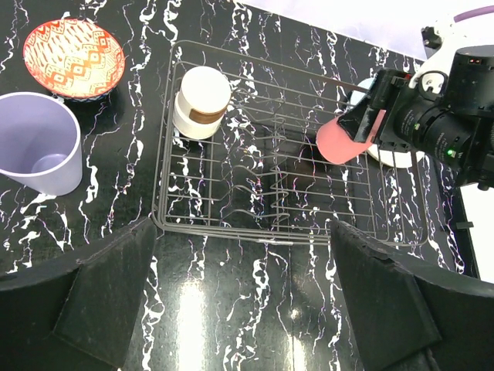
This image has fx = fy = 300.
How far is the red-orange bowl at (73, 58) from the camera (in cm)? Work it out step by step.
Actual span ≈ 10.9 cm
Opposite edges: (51, 91), (95, 25)
Span in the image = √((95 − 51)² + (91 − 25)²) = 79 px
Depth = focal length × actual span / span in the image = 300 × 10.9 / 79 = 41.4 cm
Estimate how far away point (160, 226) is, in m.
0.420
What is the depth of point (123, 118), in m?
0.448
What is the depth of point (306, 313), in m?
0.469
